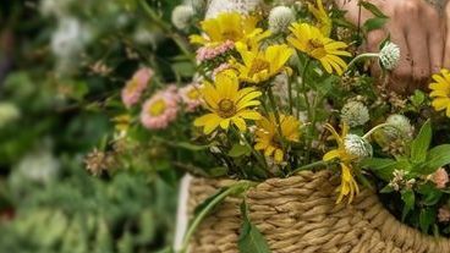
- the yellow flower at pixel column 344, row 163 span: 0.06 meters
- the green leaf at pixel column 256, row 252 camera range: 1.13 meters
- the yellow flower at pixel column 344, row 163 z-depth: 1.11 meters
